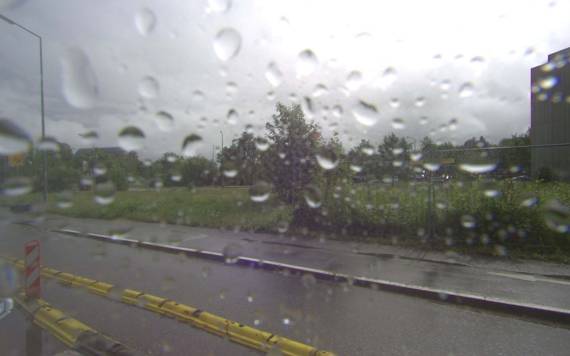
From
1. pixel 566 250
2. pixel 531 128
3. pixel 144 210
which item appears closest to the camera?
pixel 566 250

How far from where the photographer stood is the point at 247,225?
28.7 ft

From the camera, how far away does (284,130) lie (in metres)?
16.4

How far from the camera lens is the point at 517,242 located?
233 inches

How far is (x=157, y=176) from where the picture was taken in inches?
2978

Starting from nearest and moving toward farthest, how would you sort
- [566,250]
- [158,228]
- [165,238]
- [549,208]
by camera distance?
[566,250]
[549,208]
[165,238]
[158,228]

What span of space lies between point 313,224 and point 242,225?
6.94ft

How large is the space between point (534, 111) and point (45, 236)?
274ft

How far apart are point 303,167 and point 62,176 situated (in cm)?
3395

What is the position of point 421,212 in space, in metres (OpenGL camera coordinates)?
(3.14, -0.75, -7.04)

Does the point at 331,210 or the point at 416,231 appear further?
the point at 331,210

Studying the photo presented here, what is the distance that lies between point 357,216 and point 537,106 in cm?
7711

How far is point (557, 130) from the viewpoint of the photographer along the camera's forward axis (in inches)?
2378

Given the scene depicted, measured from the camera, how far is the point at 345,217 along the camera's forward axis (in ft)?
24.9

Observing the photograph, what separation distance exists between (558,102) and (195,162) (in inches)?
3096

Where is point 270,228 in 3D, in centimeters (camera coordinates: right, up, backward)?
(-41, -133, -839)

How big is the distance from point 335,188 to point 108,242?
6297mm

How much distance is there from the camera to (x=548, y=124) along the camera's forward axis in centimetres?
6184

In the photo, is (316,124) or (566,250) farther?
(316,124)

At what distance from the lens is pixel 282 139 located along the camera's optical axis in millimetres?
16300

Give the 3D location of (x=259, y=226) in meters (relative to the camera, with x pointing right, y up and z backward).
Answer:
(-0.73, -1.32, -8.58)

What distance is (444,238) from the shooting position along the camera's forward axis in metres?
6.51
